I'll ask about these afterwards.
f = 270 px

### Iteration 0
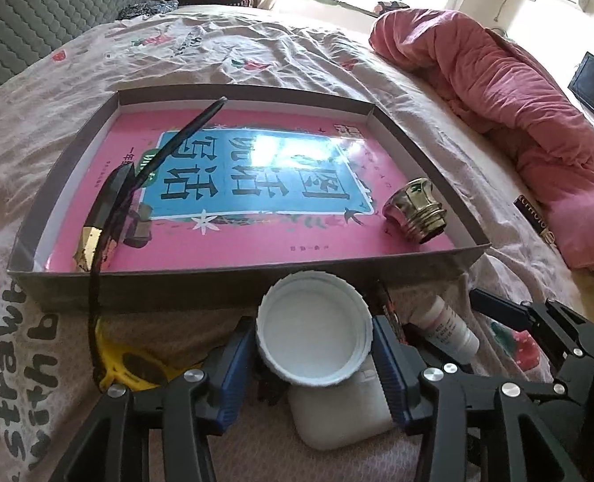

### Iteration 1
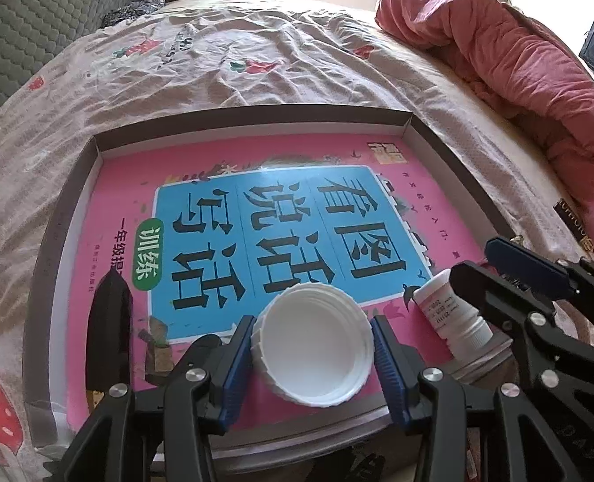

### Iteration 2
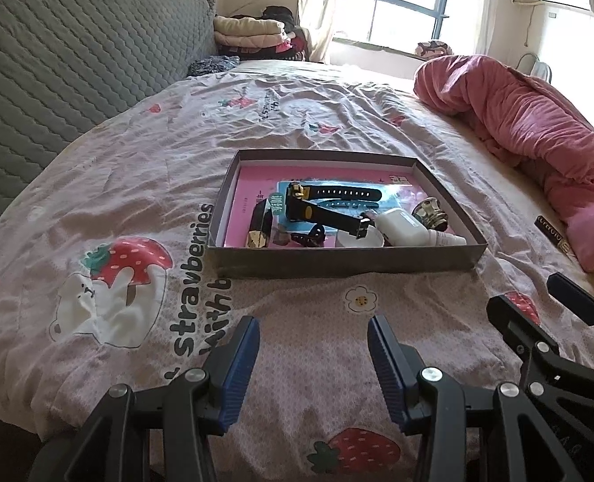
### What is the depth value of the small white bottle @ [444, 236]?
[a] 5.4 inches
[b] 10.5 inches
[b]

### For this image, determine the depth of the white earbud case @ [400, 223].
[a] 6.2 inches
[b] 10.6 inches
[b]

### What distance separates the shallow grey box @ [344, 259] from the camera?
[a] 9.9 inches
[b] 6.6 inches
[a]

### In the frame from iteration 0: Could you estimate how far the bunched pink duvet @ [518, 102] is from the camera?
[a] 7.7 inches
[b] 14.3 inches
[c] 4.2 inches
[b]

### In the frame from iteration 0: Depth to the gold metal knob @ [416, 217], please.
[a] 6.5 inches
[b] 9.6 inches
[a]

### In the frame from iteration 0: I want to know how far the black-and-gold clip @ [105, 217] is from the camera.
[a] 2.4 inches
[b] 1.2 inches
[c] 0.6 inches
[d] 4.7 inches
[d]

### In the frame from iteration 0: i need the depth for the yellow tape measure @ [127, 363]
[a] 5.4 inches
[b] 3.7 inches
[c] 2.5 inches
[b]

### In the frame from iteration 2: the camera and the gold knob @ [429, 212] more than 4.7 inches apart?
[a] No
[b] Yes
[b]

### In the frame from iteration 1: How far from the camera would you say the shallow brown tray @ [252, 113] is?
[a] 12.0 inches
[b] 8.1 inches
[b]

